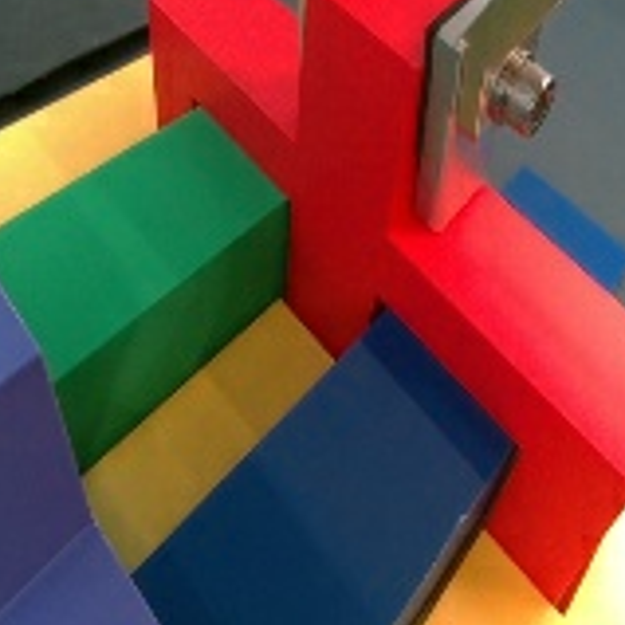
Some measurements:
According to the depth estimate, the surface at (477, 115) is 11.4 centimetres from the camera.
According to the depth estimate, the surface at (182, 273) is 14.5 centimetres from the camera.
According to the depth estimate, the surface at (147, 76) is 22.4 centimetres from the camera.
